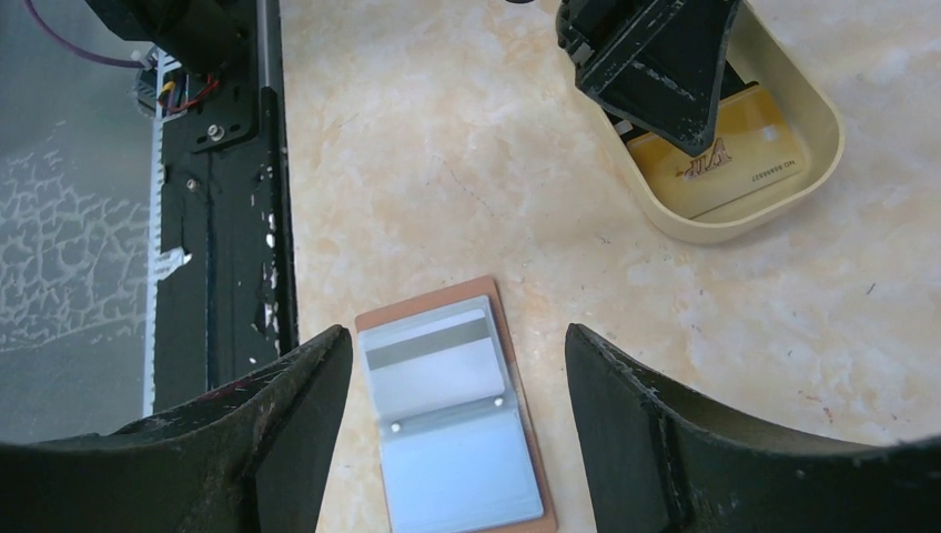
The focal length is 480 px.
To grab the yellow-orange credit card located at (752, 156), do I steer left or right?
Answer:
right
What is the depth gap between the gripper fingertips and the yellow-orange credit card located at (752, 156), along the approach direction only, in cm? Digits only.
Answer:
15.1
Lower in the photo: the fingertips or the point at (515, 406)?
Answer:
the point at (515, 406)
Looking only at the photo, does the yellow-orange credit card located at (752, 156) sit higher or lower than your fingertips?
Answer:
higher
